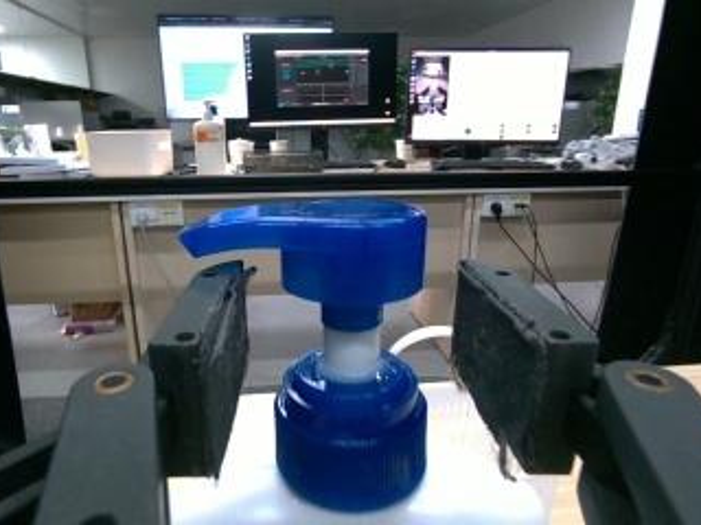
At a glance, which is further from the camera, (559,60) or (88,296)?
(559,60)

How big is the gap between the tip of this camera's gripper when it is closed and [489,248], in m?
1.696

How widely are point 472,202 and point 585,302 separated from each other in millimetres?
628

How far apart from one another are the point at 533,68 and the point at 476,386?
200.5 cm

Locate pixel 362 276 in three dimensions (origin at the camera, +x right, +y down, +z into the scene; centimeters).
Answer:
(0.2, 0.3, 10.4)

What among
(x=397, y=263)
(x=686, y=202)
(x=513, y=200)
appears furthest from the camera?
(x=513, y=200)

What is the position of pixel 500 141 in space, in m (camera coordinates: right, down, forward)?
(0.583, -0.477, 1.906)

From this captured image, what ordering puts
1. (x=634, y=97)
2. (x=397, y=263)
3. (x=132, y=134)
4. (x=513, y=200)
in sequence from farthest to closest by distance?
1. (x=634, y=97)
2. (x=513, y=200)
3. (x=132, y=134)
4. (x=397, y=263)

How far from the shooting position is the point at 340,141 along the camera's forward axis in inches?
80.09

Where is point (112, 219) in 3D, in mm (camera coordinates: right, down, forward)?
(-779, -140, 1492)

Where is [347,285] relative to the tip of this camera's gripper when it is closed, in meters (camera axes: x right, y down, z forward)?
(-0.003, -0.001, -0.008)

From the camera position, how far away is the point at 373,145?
308.9 centimetres

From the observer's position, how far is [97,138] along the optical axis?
58.33 inches

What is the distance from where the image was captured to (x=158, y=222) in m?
1.523

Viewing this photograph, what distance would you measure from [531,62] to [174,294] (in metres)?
1.570

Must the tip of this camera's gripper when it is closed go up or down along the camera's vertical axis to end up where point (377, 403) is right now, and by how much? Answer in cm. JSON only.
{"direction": "down", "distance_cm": 2.6}

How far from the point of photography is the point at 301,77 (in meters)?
1.835

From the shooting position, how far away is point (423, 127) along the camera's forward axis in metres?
1.872

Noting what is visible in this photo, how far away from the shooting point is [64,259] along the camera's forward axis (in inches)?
59.66

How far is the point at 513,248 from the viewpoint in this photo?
68.72 inches

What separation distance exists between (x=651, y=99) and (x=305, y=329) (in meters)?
1.569

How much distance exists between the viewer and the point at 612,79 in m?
4.741

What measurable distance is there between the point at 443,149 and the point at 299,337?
3.368 feet

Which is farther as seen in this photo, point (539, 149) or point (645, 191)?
point (539, 149)

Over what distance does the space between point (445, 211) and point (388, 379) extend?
160.9 cm

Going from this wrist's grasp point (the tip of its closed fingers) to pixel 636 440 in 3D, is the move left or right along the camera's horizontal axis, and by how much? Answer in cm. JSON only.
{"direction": "right", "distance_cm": 3.2}

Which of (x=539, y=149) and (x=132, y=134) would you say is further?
(x=539, y=149)
